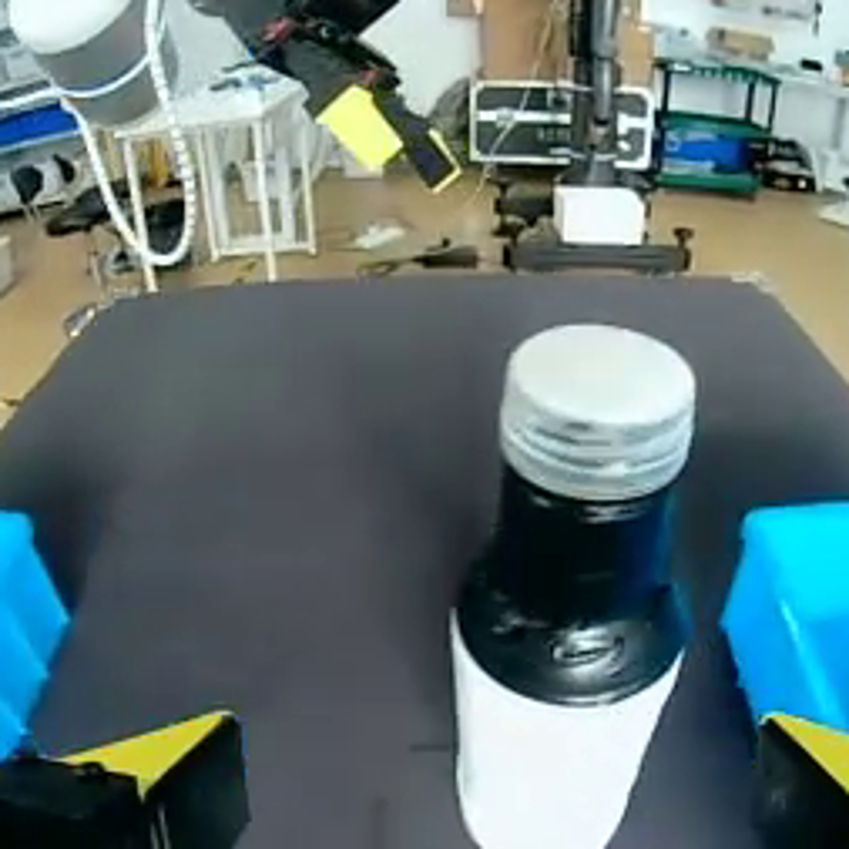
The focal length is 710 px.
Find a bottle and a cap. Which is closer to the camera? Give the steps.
Bottle: at (565, 625), depth ≈ 16.2 cm
Cap: at (595, 424), depth ≈ 13.5 cm
Depths: 13.5 < 16.2
Closer to the camera: cap
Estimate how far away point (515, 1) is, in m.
3.19
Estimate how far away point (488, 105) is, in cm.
322.6
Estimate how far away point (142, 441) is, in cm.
43.7
